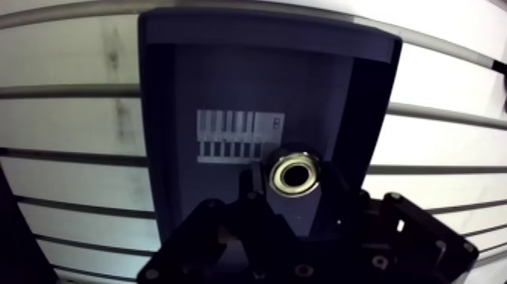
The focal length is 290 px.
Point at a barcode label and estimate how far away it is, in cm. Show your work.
Position in the image: (240, 136)
Opposite edges: (196, 136), (280, 139)
Size in pixels = sqrt((280 - 196)**2 + (139 - 136)**2) = 84 px
Actual size ~ 5.0 cm
Distance = focal length * actual size / size in pixels = 290 * 5.0 / 84 = 17.3 cm
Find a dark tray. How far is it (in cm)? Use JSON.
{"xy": [155, 113], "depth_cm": 13.9}
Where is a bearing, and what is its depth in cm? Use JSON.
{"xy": [296, 174], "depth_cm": 18.0}
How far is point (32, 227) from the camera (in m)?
0.218
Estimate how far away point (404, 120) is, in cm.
18.0
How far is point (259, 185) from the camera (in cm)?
14.8
